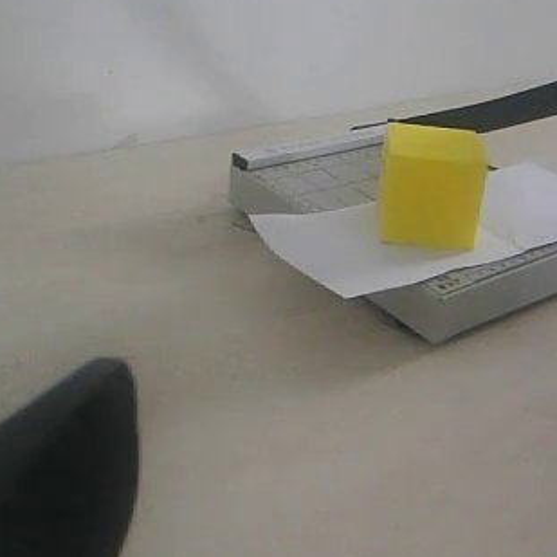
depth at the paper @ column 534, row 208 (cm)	62.3
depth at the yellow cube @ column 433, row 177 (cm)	53.4
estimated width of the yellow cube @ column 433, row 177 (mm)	65
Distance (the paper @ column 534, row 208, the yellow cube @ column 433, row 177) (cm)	12.0
